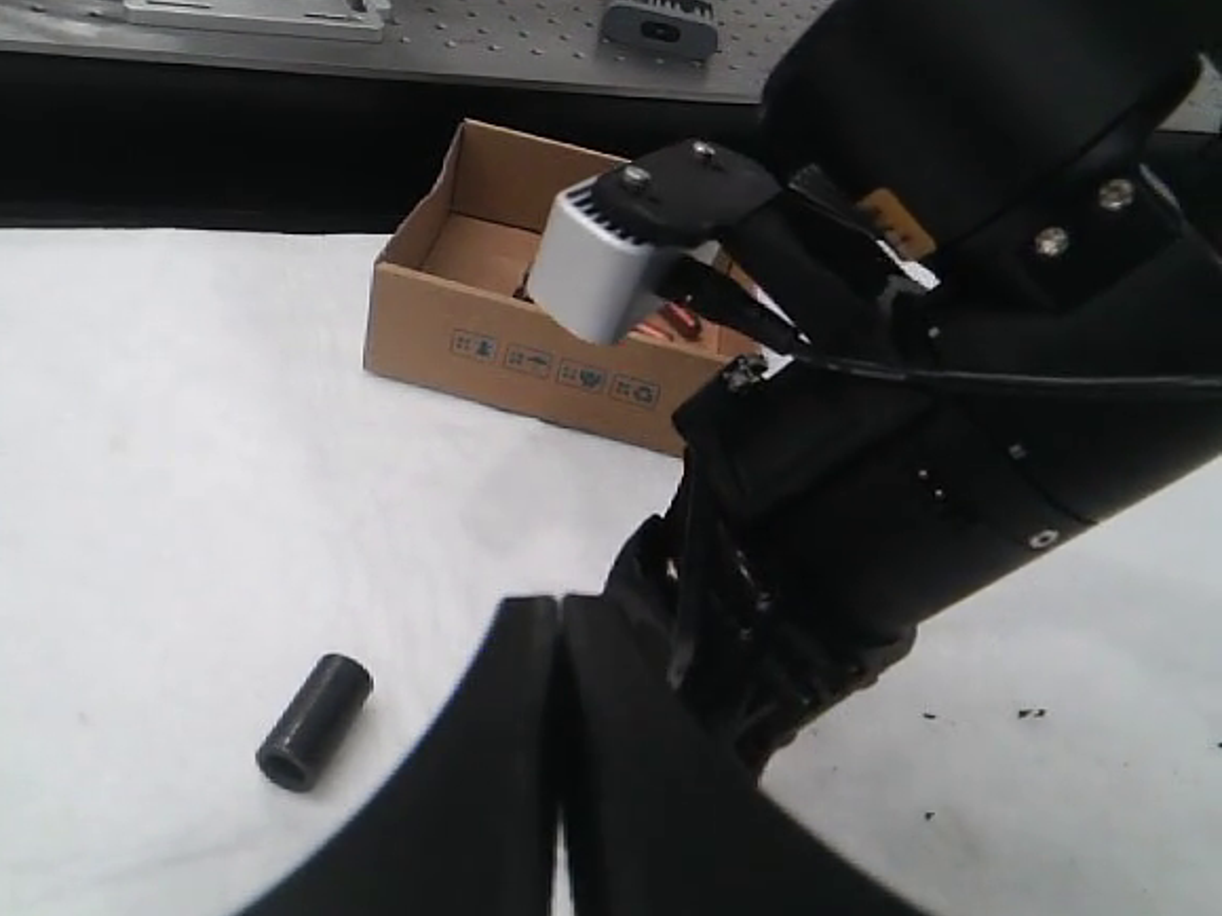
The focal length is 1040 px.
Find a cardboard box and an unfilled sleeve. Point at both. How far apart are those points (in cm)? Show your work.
Cardboard box: at (505, 357), depth ~ 39.7 cm
Unfilled sleeve: at (311, 718), depth ~ 27.3 cm
Difference in the image plane ~ 10.8 cm
Depth difference = 39.7 - 27.3 = 12.4 cm
Total distance = sqrt(difference in the image plane**2 + depth difference**2) = sqrt(10.8**2 + 12.4**2) = 16.4 cm
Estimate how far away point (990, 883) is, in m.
0.293
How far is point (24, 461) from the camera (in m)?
0.344
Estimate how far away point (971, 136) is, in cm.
17.9
